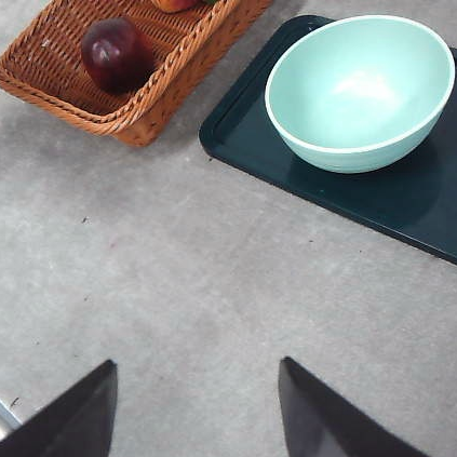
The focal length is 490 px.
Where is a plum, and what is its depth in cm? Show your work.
Position in the image: (118, 54)
Edge pixels: (88, 72), (145, 39)
Span in pixels = √((145 - 88)² + (72 - 39)²) = 66 px
Real span ≈ 6.1 cm
Depth = focal length × real span / span in pixels = 490 × 6.1 / 66 = 45.3 cm
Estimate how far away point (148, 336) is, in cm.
35.4
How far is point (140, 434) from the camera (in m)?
0.32
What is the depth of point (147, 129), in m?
0.42
